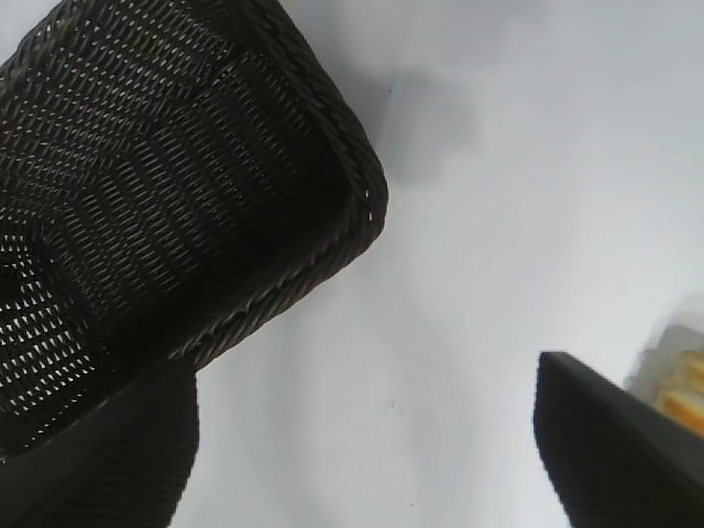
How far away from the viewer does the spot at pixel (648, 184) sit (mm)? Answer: roughly 299 millimeters
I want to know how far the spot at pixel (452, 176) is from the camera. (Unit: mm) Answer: roughly 323 millimeters
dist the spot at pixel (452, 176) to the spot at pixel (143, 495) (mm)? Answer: roughly 259 millimeters
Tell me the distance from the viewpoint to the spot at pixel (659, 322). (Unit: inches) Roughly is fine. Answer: roughly 12 inches
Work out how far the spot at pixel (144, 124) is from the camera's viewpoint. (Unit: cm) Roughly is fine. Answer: roughly 35 centimeters
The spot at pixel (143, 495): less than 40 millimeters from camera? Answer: no
